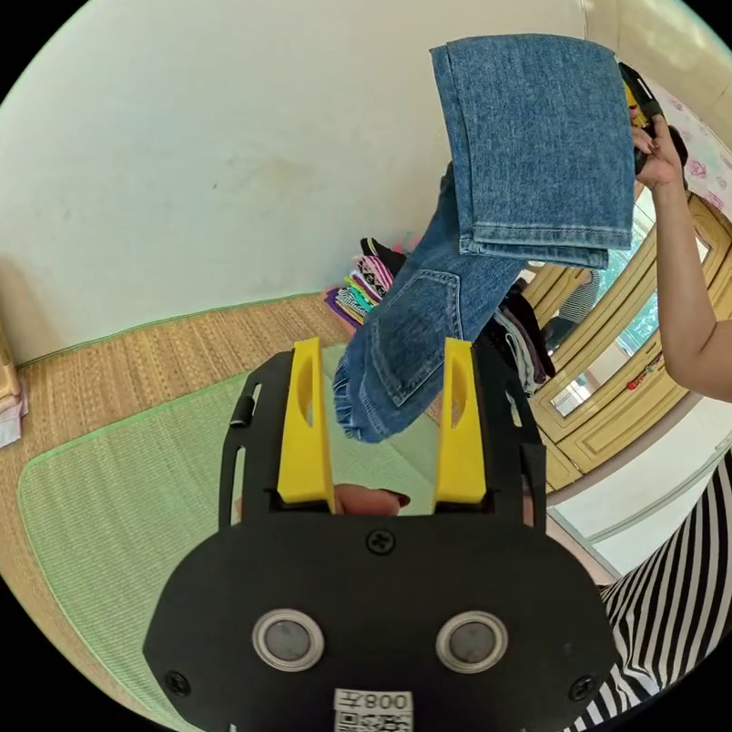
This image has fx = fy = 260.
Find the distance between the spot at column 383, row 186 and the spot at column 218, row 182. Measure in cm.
65.0 cm
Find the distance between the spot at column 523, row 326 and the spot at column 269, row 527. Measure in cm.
123.1 cm
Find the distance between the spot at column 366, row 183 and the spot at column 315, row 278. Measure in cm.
44.3 cm
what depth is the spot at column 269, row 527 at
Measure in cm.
5.2 cm
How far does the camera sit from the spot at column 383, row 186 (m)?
0.878 m
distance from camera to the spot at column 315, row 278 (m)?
1.050 m
